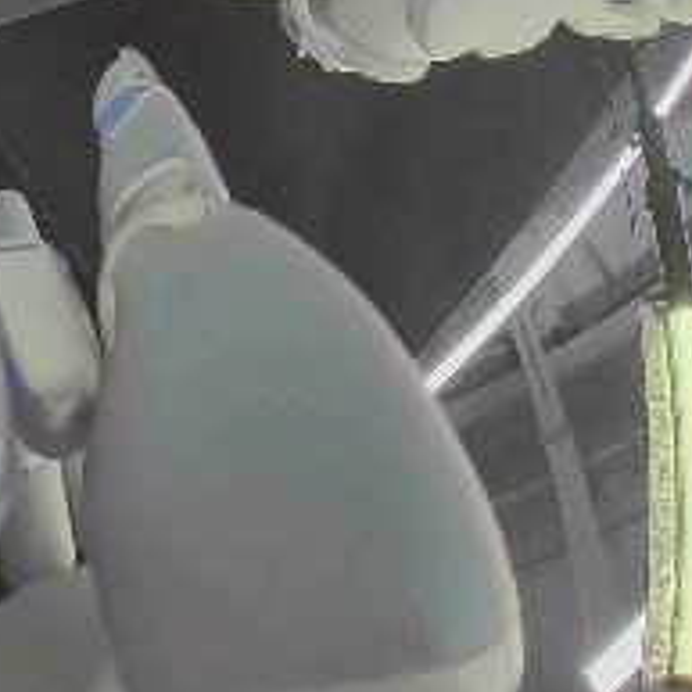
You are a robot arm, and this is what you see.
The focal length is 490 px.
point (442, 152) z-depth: 4.1 ft.
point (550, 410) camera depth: 8.8 ft.
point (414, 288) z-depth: 4.5 ft.
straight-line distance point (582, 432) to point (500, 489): 1.8 ft.
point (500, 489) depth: 9.4 ft.
